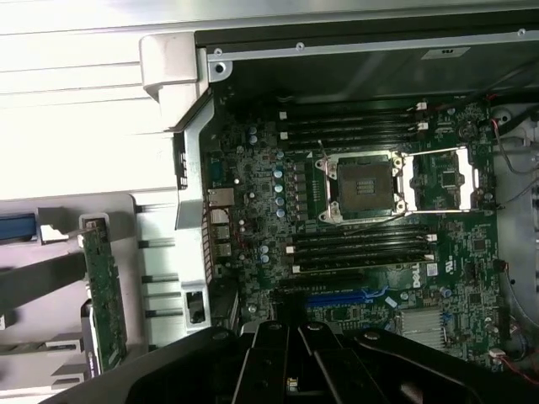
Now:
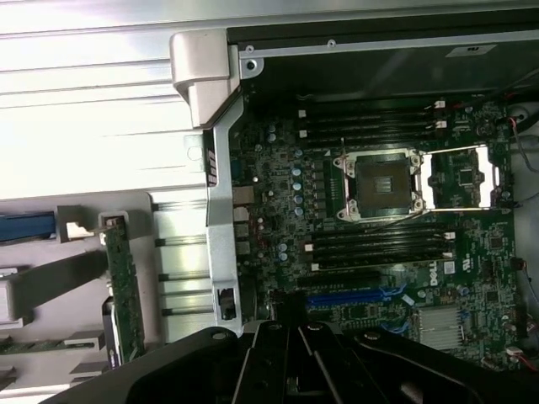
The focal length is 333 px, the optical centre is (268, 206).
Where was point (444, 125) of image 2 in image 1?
[425, 127]
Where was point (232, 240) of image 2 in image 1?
[204, 243]
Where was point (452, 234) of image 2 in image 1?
[434, 236]
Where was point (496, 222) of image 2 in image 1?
[479, 224]
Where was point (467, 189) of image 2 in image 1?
[450, 191]
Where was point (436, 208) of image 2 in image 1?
[418, 210]
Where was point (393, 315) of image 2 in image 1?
[376, 317]
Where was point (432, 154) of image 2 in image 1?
[414, 156]
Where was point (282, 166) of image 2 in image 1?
[264, 168]
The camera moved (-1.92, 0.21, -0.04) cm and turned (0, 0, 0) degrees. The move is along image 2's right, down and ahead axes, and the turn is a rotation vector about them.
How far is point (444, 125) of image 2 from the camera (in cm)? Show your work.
In image 1: (425, 127)
Lens distortion: small
Without the rotation = (425, 127) rotated by (0, 0, 0) degrees = (425, 127)
Disparity in x = 425 - 444 = -19 px
Pixels from centre = 425 - 268 = 157 px
Depth = (focal length × move right - pixels from centre × move ahead) / disparity = (333 × (-1.92) - 157 × (-0.04)) / (-19) = (-639.36 - (-6.28)) / (-19) = -633.08 / (-19) = 33.3 cm
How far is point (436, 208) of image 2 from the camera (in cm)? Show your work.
In image 1: (418, 210)
Lens distortion: small
Without the rotation = (418, 210) rotated by (0, 0, 0) degrees = (418, 210)
Disparity in x = 418 - 436 = -18 px
Pixels from centre = 418 - 268 = 150 px
Depth = (focal length × move right - pixels from centre × move ahead) / disparity = (333 × (-1.92) - 150 × (-0.04)) / (-18) = (-639.36 - (-6)) / (-18) = -633.36 / (-18) = 35.2 cm
